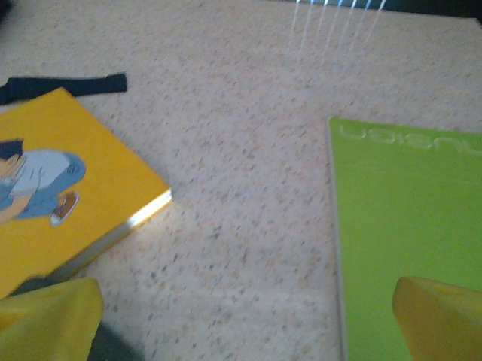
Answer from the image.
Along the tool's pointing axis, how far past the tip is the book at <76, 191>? around 88 millimetres
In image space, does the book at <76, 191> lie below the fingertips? no
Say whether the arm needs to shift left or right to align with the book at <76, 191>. left
